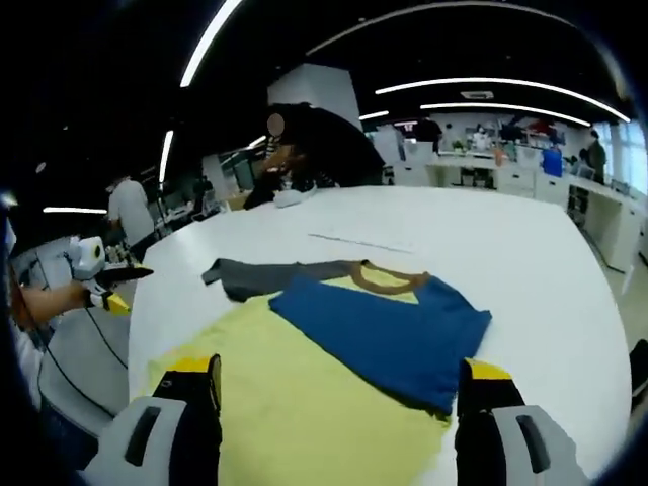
| pixel (322, 316) compared to pixel (378, 360), nearer | pixel (378, 360) |
| pixel (166, 337) compared to pixel (354, 185), nearer | pixel (166, 337) |
| pixel (203, 224) compared to pixel (388, 275), nearer | pixel (388, 275) |
